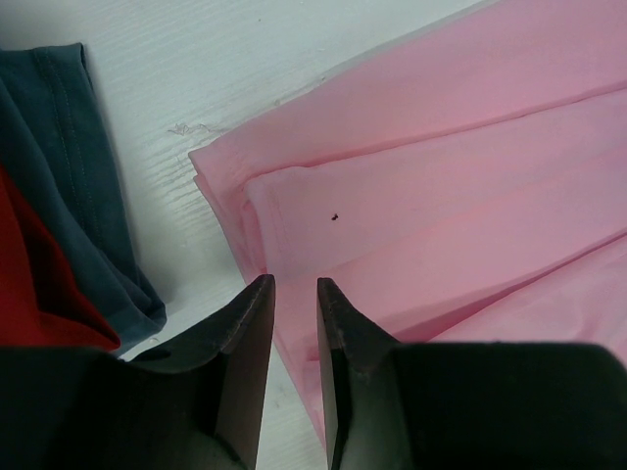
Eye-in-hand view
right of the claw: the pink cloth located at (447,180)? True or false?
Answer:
True.
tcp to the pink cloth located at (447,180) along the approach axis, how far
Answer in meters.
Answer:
0.078 meters.
